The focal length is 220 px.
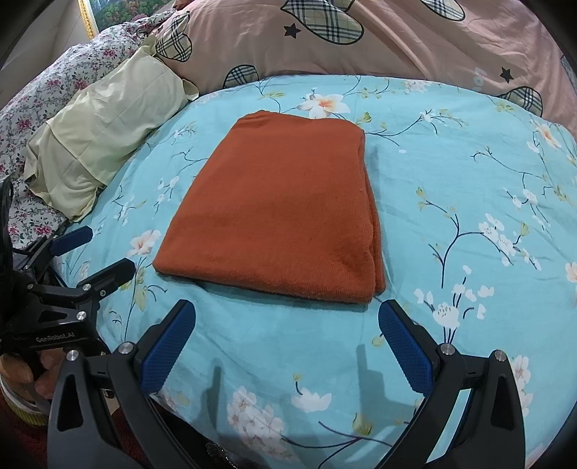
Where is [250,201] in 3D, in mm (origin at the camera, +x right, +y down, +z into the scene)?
(-39, -39, 229)

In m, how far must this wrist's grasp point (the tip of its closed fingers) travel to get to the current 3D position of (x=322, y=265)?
0.053

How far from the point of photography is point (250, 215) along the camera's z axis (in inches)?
8.57

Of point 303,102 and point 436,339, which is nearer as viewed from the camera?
point 436,339

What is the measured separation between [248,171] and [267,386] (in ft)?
0.754

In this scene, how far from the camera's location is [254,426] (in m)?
0.121

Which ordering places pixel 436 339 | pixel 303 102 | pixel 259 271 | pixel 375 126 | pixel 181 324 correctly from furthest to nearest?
pixel 303 102 > pixel 375 126 > pixel 259 271 > pixel 436 339 > pixel 181 324

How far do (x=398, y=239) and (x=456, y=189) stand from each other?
11.6 cm

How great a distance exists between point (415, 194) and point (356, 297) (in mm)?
146

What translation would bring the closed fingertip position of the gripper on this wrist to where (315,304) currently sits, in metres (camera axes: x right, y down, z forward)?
(0.022, 0.017, 0.044)

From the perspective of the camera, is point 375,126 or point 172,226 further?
point 375,126

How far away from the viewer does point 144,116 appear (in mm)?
486

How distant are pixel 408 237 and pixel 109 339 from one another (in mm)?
385

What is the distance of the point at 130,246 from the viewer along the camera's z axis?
27.7 centimetres

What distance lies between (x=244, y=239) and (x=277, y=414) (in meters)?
0.154

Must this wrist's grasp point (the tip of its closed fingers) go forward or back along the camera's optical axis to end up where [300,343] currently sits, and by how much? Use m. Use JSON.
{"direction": "forward", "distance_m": 0.026}

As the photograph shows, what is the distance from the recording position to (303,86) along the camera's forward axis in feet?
1.434

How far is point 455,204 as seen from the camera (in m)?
0.190

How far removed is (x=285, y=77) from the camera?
18.58 inches

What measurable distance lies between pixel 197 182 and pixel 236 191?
0.080 metres

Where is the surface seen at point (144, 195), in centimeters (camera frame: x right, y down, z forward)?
(-27.5, -8.2, 35.8)

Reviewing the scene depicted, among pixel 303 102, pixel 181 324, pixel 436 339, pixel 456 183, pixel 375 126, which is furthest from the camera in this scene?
pixel 303 102

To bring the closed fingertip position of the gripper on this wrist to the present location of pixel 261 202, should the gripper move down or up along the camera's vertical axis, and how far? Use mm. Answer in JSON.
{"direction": "up", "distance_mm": 73}

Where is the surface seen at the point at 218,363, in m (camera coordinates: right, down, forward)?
(-0.058, 0.107, 0.162)

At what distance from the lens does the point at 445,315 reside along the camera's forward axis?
0.423ft

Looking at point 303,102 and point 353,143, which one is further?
point 303,102

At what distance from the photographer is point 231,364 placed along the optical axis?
0.159 meters
